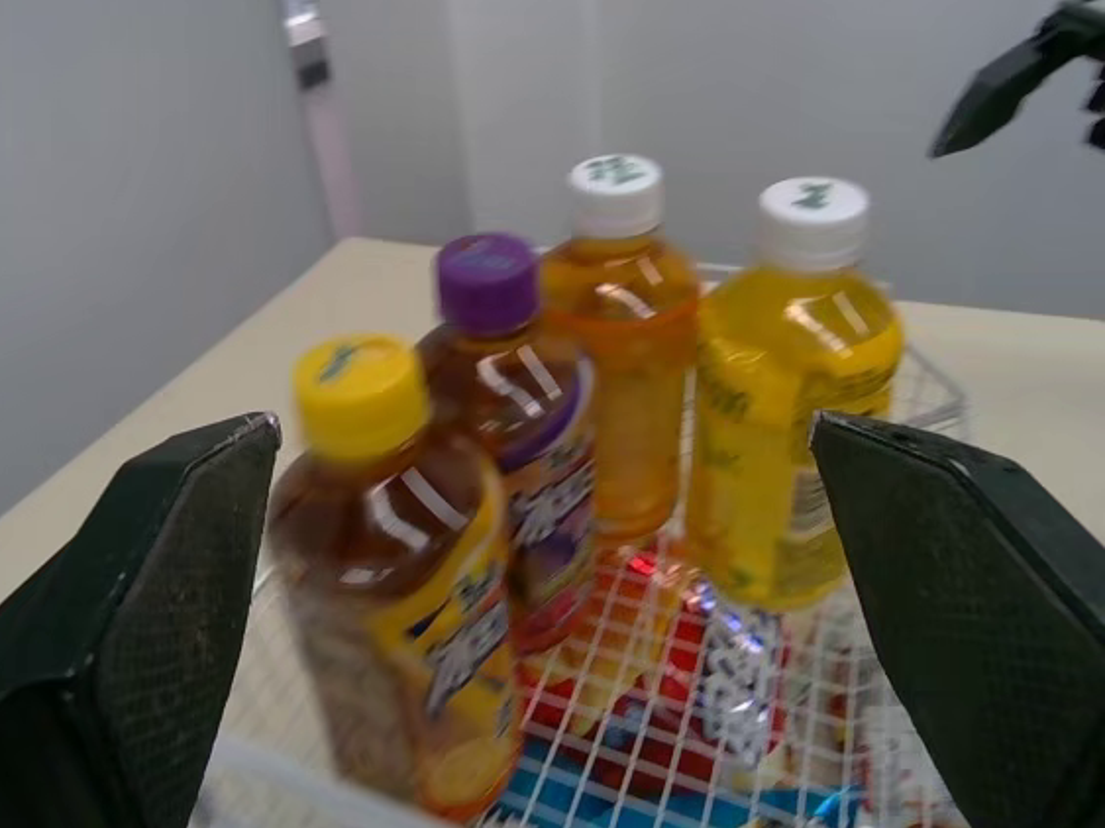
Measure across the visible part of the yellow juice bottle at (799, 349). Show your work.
Real size ≈ 14.8 cm
Endpoints: (783, 610), (810, 179)
Size in pixels = sqrt((810 - 783)^2 + (610 - 179)^2) = 432 px
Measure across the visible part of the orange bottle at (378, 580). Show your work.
Real size ≈ 5.8 cm
Endpoints: (286, 588), (505, 571)
Size in pixels = sqrt((505 - 286)^2 + (588 - 571)^2) = 220 px
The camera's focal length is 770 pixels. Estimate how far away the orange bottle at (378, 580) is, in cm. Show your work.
Depth = focal length * real size / size in pixels = 770 * 5.8 / 220 = 20.3 cm
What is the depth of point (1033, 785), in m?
0.064
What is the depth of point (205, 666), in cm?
7.3
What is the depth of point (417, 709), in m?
0.213
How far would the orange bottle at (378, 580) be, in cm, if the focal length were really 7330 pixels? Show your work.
Depth = focal length * real size / size in pixels = 7330 * 5.8 / 220 = 193.2 cm
